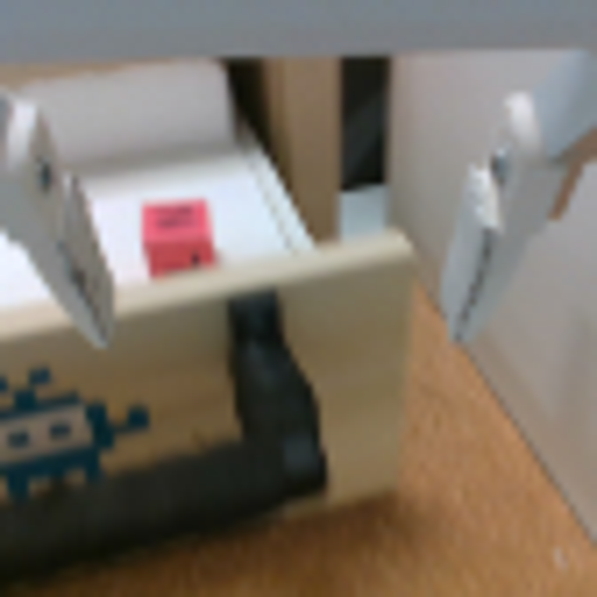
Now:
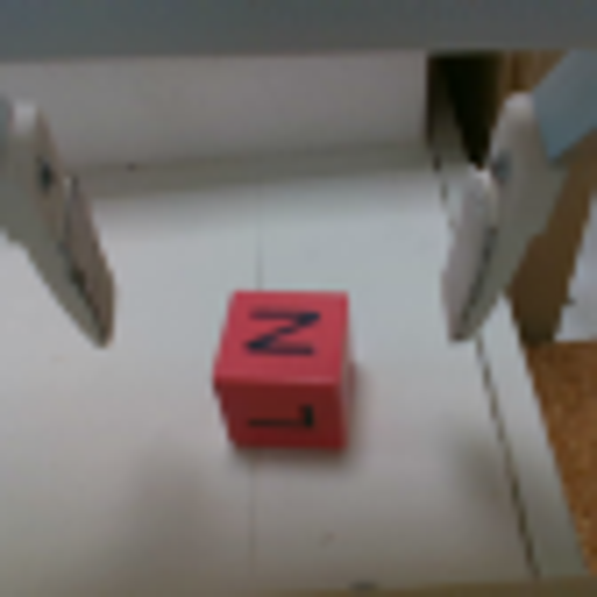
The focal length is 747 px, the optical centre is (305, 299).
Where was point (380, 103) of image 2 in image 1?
[204, 115]
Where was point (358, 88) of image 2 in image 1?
[190, 107]
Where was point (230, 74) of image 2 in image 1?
[109, 101]
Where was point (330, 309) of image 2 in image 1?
[198, 205]
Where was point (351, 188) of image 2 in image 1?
[194, 167]
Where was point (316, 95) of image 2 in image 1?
[164, 113]
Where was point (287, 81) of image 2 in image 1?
[145, 104]
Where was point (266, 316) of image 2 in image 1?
[163, 212]
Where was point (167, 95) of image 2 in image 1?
[67, 118]
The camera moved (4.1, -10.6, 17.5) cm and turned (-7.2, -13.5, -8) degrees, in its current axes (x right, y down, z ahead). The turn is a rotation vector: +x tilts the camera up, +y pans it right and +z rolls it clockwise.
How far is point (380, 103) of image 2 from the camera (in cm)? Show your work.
In image 1: (204, 115)
Lens distortion: small
With the camera's turn undone = (204, 115) rotated by (7.2, 13.5, 8) degrees = (415, 11)
Disparity in y = 11 - 103 = -92 px
Pixels from centre = 11 - 299 = -288 px
Depth = (focal length * move down - pixels from centre * move ahead) / disparity = (747 * (-10.6) - (-288) * 17.5) / (-92) = (-7918.2 - (-5040)) / (-92) = -2878.2 / (-92) = 31.3 cm
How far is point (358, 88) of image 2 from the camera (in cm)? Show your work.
In image 1: (190, 107)
Lens distortion: small
With the camera's turn undone = (190, 107) rotated by (7.2, 13.5, 8) degrees = (401, 2)
Disparity in y = 2 - 88 = -86 px
Pixels from centre = 2 - 299 = -297 px
Depth = (focal length * move down - pixels from centre * move ahead) / disparity = (747 * (-10.6) - (-297) * 17.5) / (-86) = (-7918.2 - (-5197.5)) / (-86) = -2720.7 / (-86) = 31.6 cm
